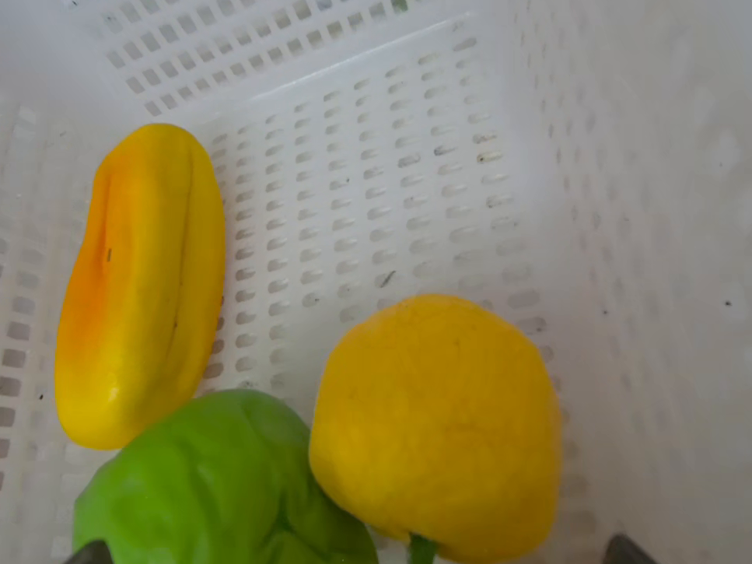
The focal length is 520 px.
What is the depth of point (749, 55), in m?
0.09
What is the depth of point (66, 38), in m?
0.24
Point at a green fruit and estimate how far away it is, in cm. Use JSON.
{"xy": [221, 544], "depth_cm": 12.2}
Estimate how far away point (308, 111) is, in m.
0.25
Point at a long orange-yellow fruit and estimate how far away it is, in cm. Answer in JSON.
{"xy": [143, 287], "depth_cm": 18.7}
